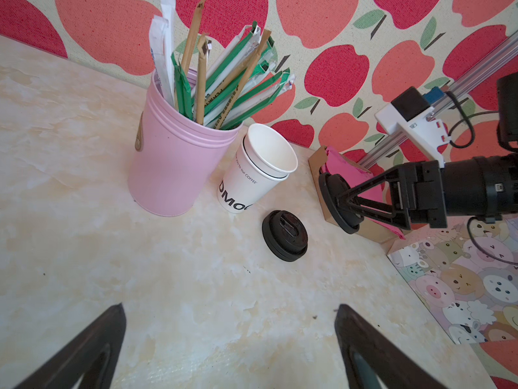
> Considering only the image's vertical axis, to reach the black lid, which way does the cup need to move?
Down.
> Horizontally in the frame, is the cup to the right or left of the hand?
Right.
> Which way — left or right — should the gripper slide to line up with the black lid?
Right.
